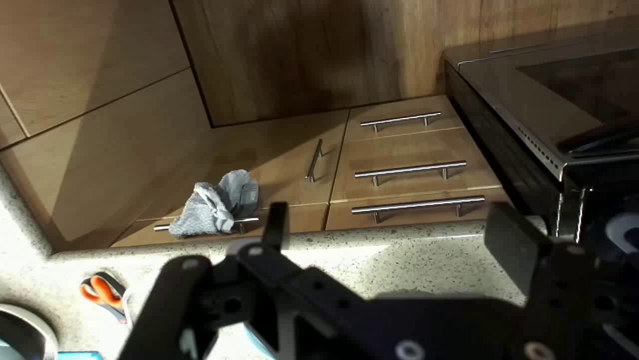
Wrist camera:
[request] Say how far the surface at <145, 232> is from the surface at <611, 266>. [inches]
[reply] 28.2 in.
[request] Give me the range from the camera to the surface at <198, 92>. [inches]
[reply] 48.8 in.
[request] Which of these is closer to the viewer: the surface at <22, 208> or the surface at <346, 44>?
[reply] The surface at <22, 208>.
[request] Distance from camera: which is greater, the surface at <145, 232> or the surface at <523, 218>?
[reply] The surface at <145, 232>.
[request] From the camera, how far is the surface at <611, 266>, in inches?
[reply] 4.6 in.
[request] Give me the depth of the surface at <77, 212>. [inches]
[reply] 28.3 in.
